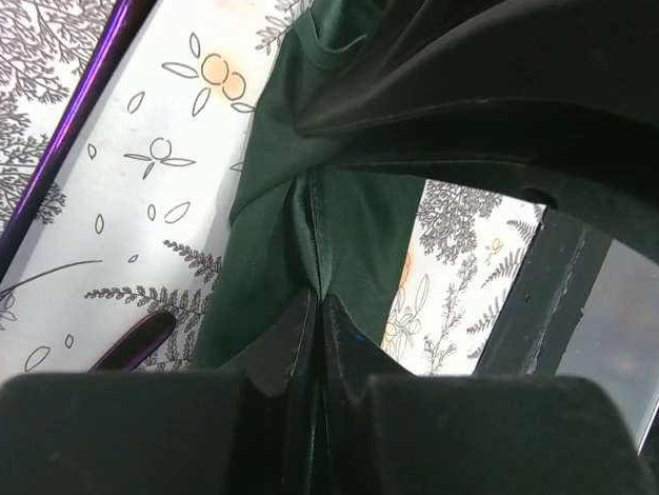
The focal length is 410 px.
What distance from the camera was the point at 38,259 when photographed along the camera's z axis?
0.378 ft

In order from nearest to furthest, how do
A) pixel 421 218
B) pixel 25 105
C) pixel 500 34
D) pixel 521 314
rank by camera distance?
pixel 500 34, pixel 25 105, pixel 421 218, pixel 521 314

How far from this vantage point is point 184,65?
0.128 m

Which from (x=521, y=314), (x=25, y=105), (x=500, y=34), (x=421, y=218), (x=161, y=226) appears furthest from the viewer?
(x=521, y=314)

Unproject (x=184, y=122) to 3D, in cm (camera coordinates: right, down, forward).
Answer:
(-4.6, -4.0, 13.1)

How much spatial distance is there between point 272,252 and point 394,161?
5.2 cm

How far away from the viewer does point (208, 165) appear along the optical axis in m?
0.139

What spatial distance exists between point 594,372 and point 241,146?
0.440m

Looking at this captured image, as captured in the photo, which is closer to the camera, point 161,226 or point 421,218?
point 161,226

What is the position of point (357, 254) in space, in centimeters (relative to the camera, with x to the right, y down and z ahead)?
(1.1, 0.3, 16.7)

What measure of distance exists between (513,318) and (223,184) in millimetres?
234

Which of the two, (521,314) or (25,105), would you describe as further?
(521,314)

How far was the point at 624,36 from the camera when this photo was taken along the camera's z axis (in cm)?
5.4

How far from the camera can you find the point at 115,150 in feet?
0.397

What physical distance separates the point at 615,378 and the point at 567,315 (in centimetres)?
20.0

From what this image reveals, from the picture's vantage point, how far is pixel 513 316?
29.0 centimetres

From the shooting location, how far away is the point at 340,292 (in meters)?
0.165

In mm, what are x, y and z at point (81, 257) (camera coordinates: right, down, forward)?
(-74, 3, 122)

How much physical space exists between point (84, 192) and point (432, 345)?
0.629ft

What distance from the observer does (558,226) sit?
0.302 meters

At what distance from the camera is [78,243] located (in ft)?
0.395

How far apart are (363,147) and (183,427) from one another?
0.111 m

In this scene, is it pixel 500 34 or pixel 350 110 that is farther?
pixel 350 110
